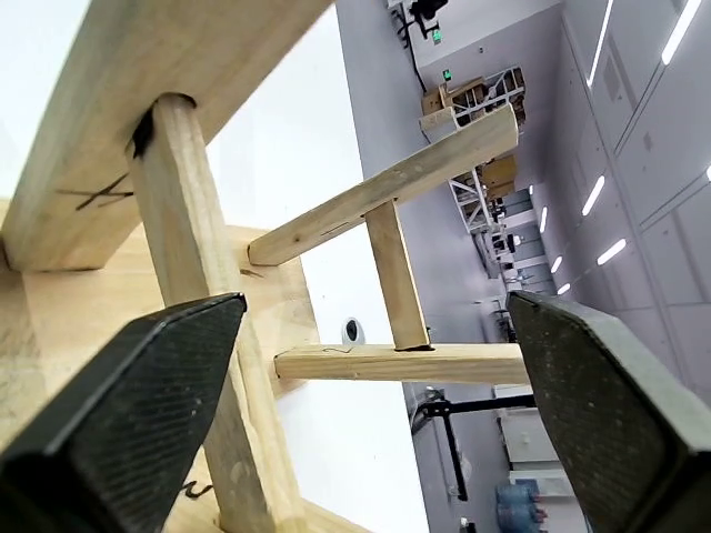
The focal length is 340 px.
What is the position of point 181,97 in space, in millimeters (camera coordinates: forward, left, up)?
(93, 52, 51)

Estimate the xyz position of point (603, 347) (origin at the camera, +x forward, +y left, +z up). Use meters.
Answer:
(0.061, -0.042, -0.012)

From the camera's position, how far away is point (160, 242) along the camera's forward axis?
0.328 ft

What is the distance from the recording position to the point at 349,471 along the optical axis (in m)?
0.358

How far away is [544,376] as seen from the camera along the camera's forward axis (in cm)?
8.0

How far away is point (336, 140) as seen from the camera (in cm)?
54.3

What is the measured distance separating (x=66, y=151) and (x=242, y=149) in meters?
0.259

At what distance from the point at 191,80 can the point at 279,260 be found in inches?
8.17

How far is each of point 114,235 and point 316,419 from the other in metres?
0.245

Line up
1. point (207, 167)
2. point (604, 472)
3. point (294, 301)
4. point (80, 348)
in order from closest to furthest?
point (604, 472)
point (207, 167)
point (80, 348)
point (294, 301)

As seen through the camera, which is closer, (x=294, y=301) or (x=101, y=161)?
(x=101, y=161)

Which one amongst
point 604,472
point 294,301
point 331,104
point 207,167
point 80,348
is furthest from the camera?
point 331,104

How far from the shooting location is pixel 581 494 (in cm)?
6.9

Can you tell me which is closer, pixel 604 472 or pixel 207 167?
pixel 604 472

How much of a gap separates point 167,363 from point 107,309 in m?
0.155

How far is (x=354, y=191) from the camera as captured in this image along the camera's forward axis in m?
0.231

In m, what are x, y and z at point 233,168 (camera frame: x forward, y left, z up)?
(0.317, 0.126, 0.108)

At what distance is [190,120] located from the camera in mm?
95

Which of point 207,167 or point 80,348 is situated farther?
point 80,348

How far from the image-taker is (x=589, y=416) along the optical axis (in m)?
0.065

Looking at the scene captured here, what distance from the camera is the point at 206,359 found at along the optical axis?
78 millimetres

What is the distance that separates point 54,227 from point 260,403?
115 millimetres
